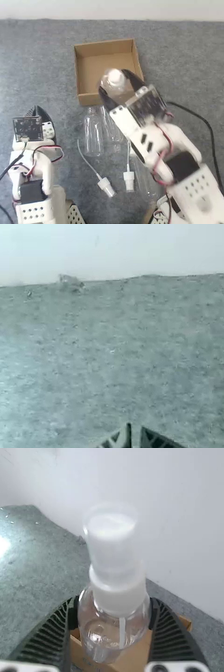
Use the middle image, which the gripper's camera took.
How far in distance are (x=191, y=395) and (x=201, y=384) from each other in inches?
0.67

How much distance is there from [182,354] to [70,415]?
0.457ft

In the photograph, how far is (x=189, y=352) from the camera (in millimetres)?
433

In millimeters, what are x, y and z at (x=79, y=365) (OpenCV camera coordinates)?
(-37, 34, 458)

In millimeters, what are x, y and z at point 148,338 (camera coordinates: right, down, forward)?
(44, 3, 469)

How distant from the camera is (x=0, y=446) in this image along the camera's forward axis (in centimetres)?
37.1

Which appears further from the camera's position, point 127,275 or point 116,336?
point 127,275

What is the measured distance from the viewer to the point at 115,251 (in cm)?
60.5

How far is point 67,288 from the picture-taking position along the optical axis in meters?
0.619

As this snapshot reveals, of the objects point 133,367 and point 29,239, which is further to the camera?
point 29,239

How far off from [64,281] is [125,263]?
105 mm

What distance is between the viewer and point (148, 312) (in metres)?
0.514

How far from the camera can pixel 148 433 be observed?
0.412ft

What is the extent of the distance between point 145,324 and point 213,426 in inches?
7.31

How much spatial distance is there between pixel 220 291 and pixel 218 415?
21.8 centimetres

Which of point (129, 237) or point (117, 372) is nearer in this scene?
point (117, 372)

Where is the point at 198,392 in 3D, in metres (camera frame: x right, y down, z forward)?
(0.087, 0.057, 0.380)

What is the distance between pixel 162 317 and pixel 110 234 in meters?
0.167

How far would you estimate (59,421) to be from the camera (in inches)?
15.09

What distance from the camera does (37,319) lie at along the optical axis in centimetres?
54.9

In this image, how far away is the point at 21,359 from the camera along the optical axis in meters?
0.482
